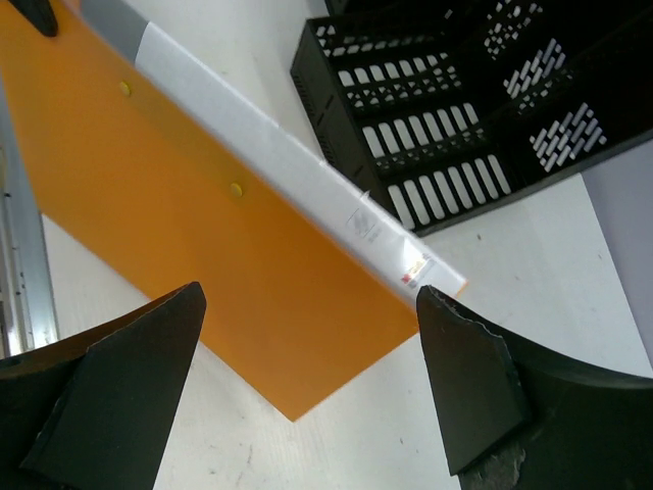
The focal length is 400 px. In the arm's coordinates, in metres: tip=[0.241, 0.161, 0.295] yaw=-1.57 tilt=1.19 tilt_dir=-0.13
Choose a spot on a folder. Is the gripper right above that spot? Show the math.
Folder: at (204, 255)
Going straight down, the gripper lands at: (251, 328)
Offset right in the picture ≈ -0.037 m
Offset up in the picture ≈ 0.046 m
Picture right, in the arm's axes = (cos(yaw), sin(yaw)) = (cos(-1.57), sin(-1.57)) = (0.001, -1.000)
Picture up, in the arm's axes = (-sin(yaw), cos(yaw)) = (1.000, 0.001)
Move = offset right × picture right + offset up × picture up = -0.037 × (0.001, -1.000) + 0.046 × (1.000, 0.001) = (0.046, 0.037) m
Goal = tip + move = (0.241, 0.161) + (0.046, 0.037) = (0.287, 0.198) m
Distance to move = √(0.046² + 0.037²) = 0.059 m
Lined up (within 0.02 m)? 0.059 ≥ 0.02, so no
